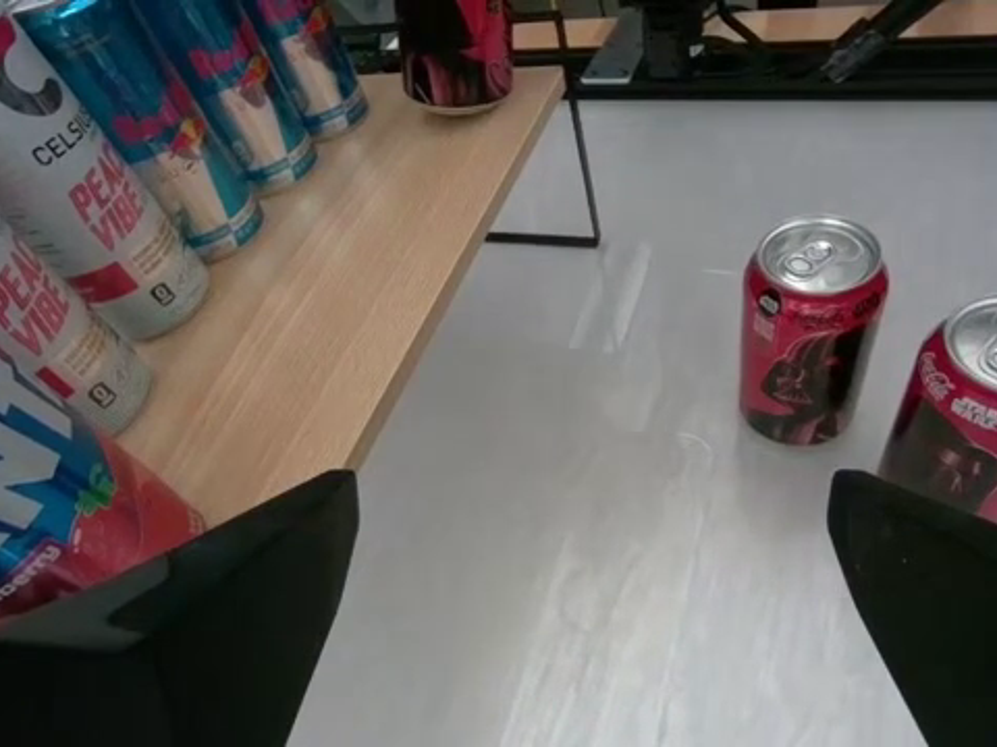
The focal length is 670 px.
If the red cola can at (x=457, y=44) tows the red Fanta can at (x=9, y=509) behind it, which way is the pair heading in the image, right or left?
right

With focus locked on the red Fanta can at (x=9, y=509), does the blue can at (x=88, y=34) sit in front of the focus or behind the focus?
behind the focus

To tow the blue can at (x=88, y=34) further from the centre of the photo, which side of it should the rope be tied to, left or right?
left

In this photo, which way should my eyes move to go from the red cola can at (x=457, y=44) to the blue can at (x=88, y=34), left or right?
left

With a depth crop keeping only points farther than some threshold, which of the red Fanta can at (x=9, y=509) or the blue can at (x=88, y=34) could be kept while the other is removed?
the blue can

